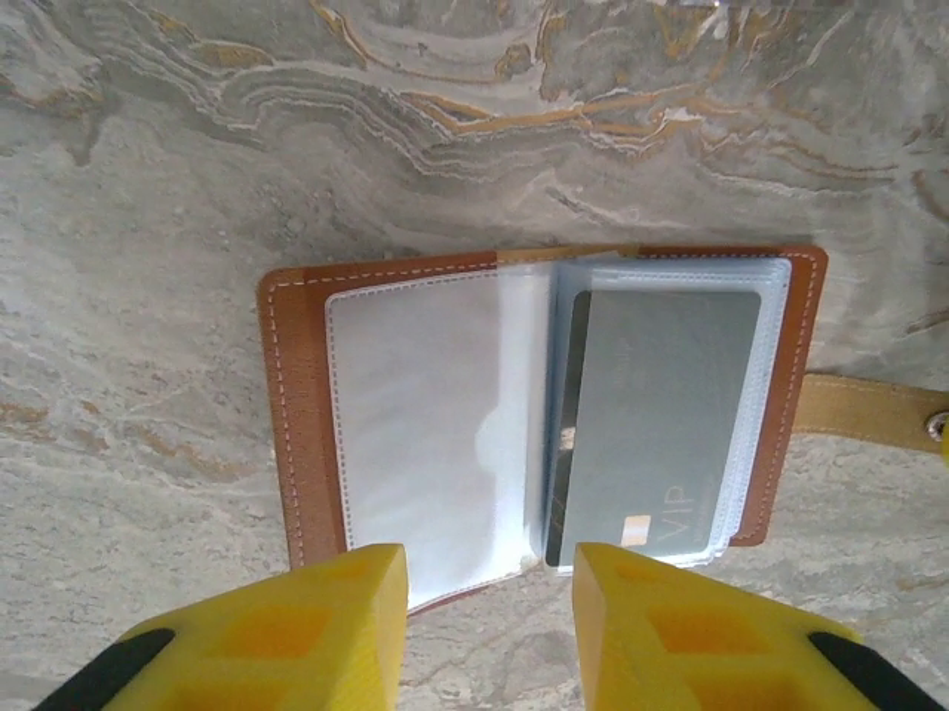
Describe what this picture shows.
An open brown card holder with clear plastic sleeves and a grey card lies on a grey marble-patterned surface, with two yellow gripper fingers in front of it.
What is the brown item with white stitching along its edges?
It is an open card holder with clear plastic sleeves inside.
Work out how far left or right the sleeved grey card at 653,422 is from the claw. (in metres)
right 0.047 metres
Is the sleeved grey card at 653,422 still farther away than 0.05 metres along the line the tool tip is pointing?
yes
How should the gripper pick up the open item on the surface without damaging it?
Grip it gently by its brown cover rather than pulling on the thin plastic sleeves.
